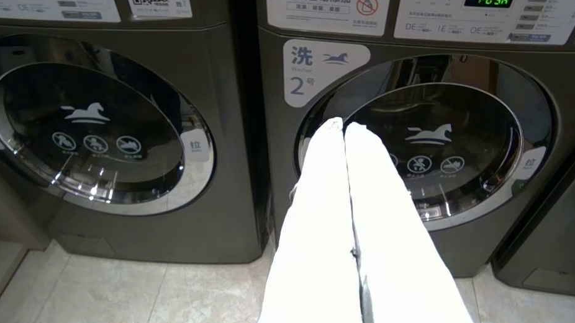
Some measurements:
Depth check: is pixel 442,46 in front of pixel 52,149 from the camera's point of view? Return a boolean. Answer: True
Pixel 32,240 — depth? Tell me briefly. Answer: Looks like 1347 mm.
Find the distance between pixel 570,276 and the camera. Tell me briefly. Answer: Roughly 1140 mm from the viewpoint.
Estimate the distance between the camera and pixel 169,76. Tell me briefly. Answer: 777 mm from the camera.
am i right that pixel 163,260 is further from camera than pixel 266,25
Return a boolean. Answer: True
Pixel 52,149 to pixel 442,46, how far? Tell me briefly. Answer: Approximately 875 mm.
